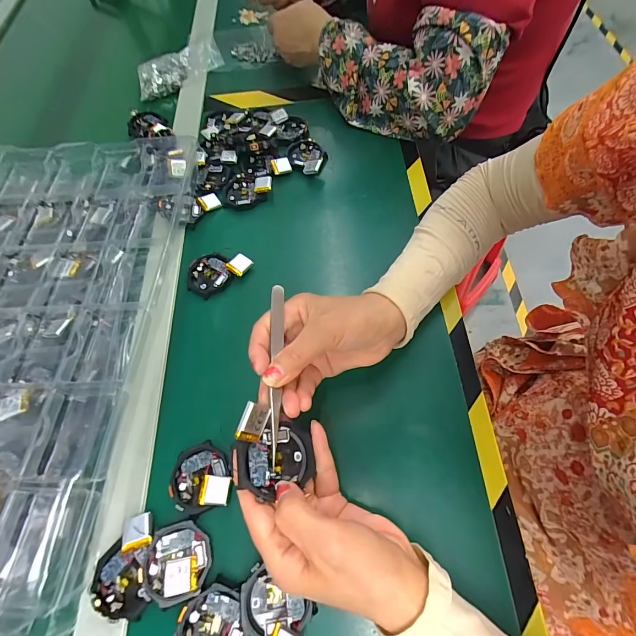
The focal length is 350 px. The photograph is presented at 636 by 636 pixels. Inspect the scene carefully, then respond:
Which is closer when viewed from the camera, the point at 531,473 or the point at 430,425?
the point at 430,425

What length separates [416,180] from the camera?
0.46 metres

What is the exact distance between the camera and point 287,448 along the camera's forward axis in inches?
9.87

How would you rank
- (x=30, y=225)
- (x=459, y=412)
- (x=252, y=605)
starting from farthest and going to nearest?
(x=30, y=225) → (x=459, y=412) → (x=252, y=605)

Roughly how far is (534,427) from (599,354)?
17.2 cm

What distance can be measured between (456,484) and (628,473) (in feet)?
0.38

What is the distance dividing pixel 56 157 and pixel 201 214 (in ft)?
0.62

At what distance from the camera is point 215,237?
41.8cm

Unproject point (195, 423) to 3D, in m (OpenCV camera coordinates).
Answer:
(-0.115, 0.099, 0.339)

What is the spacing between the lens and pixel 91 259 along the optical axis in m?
0.38

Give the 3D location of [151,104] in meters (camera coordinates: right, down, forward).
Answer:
(-0.264, -0.338, 0.560)

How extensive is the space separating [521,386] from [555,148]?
288 millimetres

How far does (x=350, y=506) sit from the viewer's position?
0.809ft

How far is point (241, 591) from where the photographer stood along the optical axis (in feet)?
0.85

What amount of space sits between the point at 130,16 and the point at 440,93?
1.11 metres

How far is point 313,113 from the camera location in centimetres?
49.3

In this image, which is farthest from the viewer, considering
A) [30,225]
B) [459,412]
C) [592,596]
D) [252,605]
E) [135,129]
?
[135,129]

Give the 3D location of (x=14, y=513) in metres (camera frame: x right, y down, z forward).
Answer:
(-0.229, 0.148, 0.279)

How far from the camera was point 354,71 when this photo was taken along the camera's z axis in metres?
0.44

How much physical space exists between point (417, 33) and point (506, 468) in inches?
20.40

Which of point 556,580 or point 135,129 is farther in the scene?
point 135,129

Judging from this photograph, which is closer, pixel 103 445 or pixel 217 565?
pixel 217 565

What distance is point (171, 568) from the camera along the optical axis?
0.27 metres
